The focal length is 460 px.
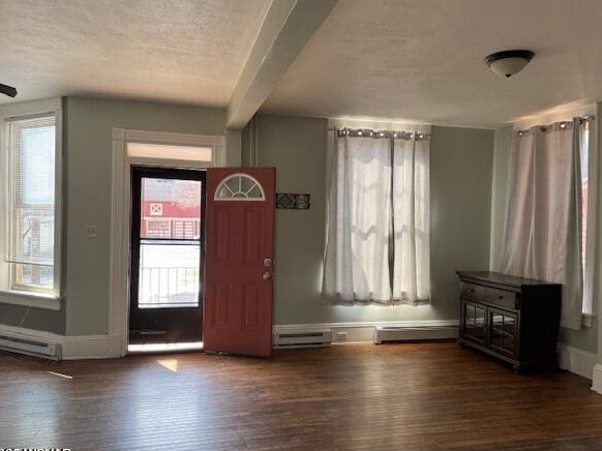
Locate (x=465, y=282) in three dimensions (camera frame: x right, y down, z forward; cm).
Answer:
(190, 66, 524)

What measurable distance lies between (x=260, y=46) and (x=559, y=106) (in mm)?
3205

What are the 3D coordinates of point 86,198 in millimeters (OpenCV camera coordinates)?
(-2137, -272, 4580)

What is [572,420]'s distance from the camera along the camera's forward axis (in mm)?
3337

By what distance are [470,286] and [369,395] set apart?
2090mm

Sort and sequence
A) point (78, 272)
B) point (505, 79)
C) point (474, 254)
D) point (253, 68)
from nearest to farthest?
point (253, 68), point (505, 79), point (78, 272), point (474, 254)

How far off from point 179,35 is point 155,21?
0.23 meters

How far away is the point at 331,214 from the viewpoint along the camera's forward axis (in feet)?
16.9

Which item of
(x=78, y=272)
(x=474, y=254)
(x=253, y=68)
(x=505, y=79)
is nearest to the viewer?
(x=253, y=68)

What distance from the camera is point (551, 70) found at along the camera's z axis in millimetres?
3473

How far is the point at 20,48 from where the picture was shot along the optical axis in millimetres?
3285

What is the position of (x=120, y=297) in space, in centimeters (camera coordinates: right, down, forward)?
(-183, 73, 464)

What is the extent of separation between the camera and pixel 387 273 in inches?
207

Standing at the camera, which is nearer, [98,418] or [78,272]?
[98,418]

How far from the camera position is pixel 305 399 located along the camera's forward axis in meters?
3.61

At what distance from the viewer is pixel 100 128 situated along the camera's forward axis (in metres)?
4.60

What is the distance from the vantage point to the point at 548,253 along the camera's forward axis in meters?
4.66

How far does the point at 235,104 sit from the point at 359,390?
2715 mm

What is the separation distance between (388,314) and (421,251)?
2.78ft

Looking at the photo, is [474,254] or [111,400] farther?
[474,254]

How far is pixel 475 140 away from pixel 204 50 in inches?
146

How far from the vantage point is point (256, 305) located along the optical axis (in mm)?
4698

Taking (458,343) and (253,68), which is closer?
(253,68)
